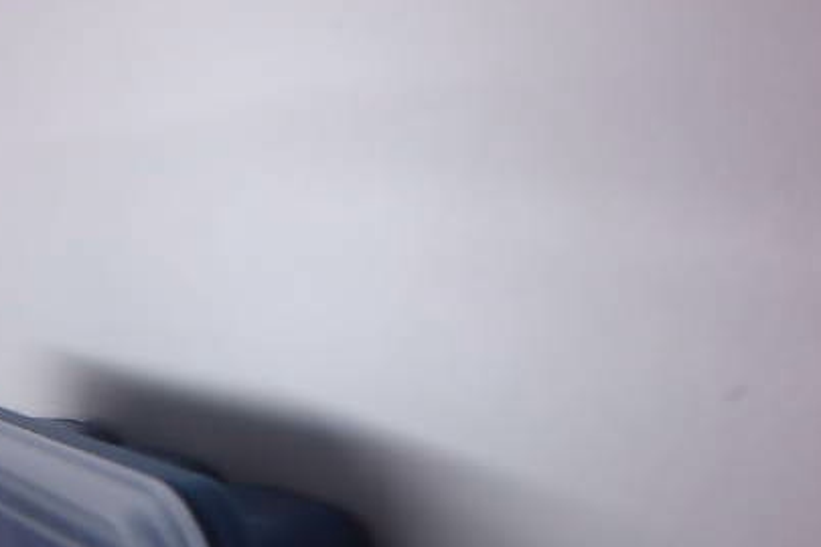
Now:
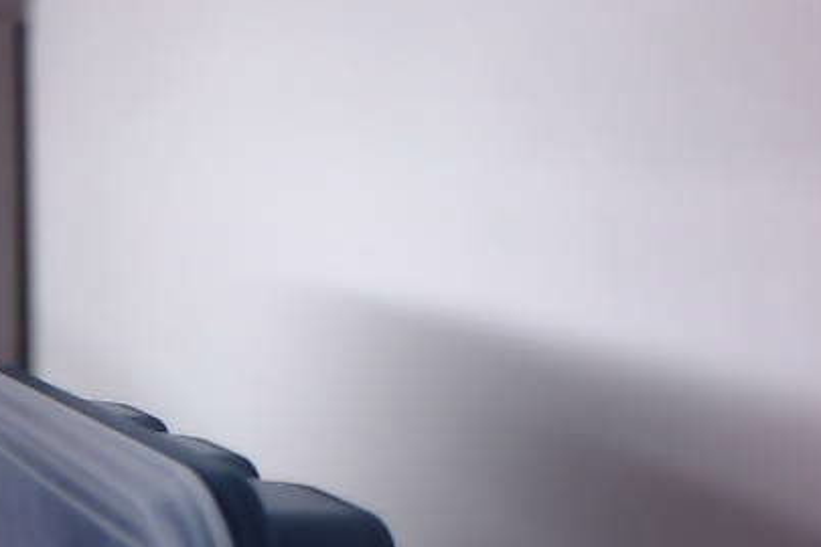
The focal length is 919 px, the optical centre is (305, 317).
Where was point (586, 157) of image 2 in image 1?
out of view
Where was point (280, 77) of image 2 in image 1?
out of view
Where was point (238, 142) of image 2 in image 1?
out of view
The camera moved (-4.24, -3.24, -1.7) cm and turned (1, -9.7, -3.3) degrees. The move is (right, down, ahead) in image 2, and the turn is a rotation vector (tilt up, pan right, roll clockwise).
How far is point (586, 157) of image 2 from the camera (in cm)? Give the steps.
In image 1: out of view, so can't triangulate
Depth ≈ 17.6 cm
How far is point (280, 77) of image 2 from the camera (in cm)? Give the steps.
In image 1: out of view, so can't triangulate
Depth ≈ 28.2 cm
